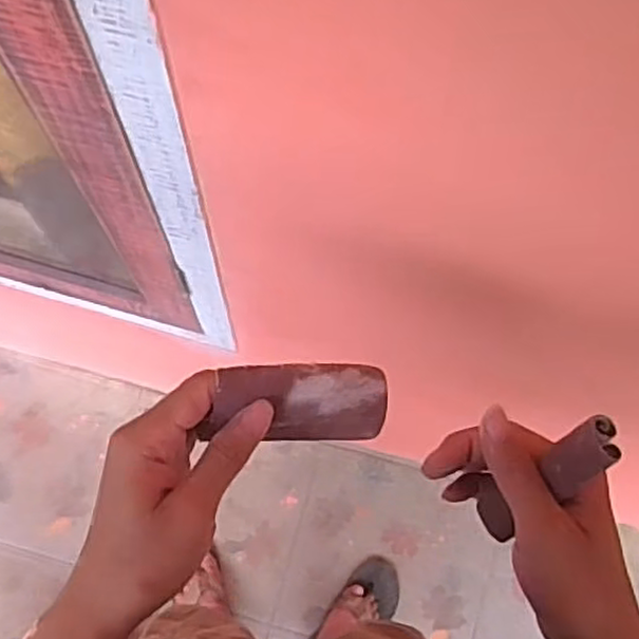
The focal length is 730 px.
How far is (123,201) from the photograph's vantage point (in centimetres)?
58.1

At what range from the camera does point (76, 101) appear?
0.45 m

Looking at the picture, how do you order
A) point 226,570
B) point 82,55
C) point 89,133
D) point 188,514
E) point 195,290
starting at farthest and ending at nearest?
1. point 226,570
2. point 195,290
3. point 89,133
4. point 82,55
5. point 188,514

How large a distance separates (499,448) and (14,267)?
76.3 centimetres

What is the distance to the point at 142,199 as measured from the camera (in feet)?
1.87

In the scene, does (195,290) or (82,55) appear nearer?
(82,55)

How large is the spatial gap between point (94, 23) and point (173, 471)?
22.2 centimetres

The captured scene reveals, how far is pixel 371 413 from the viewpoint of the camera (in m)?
0.40

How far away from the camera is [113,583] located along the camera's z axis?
0.32 meters

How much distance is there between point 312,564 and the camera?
1485mm

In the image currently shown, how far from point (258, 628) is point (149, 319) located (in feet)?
2.58

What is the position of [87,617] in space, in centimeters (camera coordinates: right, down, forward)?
(-10.7, 13.7, 31.8)

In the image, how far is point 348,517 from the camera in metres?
1.51

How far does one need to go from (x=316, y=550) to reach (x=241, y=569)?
16.2 cm

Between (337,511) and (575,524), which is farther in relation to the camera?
(337,511)

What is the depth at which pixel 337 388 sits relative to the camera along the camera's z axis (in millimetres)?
385

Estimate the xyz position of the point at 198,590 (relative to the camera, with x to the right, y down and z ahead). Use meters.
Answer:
(-0.242, 0.542, 1.394)

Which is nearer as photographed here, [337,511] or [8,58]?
[8,58]

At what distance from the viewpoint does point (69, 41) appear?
39.0cm

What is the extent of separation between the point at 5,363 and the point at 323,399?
1402 millimetres

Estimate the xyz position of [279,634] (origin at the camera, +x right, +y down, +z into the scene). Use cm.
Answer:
(-8.3, 64.9, 143.9)

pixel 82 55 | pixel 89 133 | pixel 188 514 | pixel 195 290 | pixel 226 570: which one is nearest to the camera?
pixel 188 514

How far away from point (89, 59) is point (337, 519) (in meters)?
1.25
